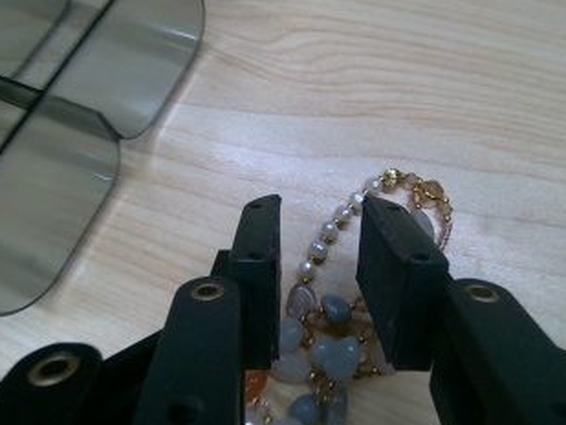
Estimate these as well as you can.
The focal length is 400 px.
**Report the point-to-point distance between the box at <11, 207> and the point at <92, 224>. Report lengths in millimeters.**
About 34 mm apart.

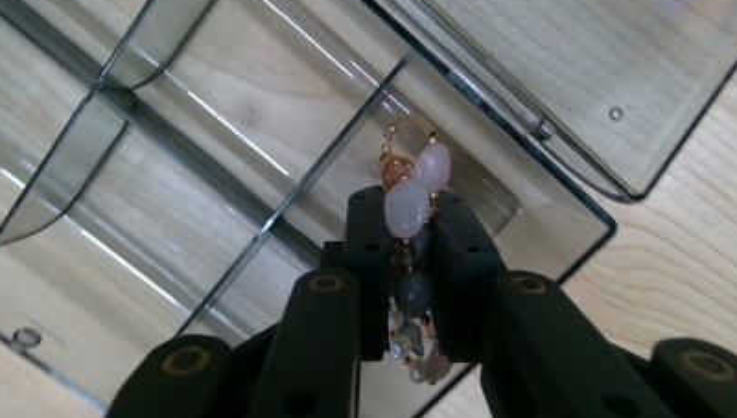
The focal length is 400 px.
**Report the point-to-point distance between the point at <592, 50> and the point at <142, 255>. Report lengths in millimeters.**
About 168 mm apart.

